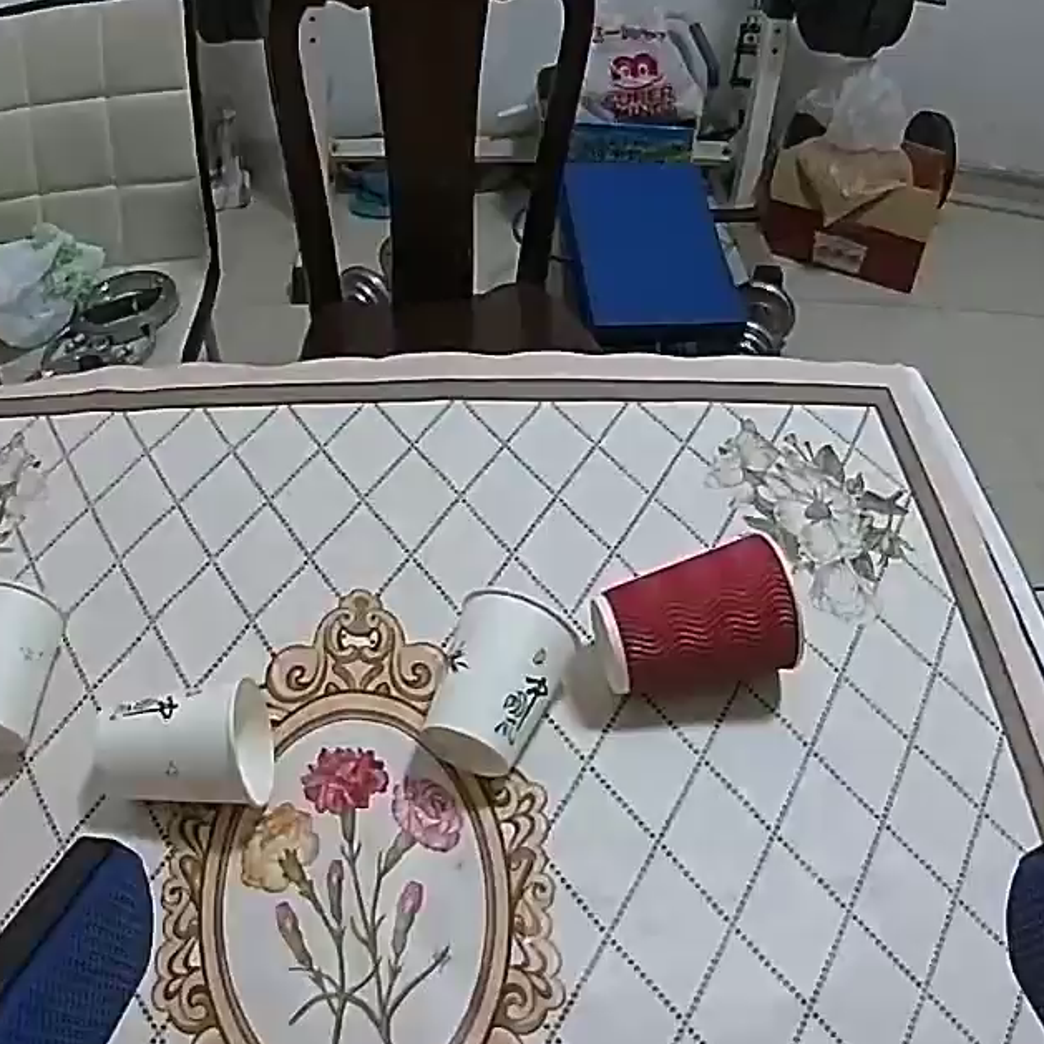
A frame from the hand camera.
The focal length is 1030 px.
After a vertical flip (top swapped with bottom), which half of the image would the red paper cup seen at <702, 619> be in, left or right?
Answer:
right
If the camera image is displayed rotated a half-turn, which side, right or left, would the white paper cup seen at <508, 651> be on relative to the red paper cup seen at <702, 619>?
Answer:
right
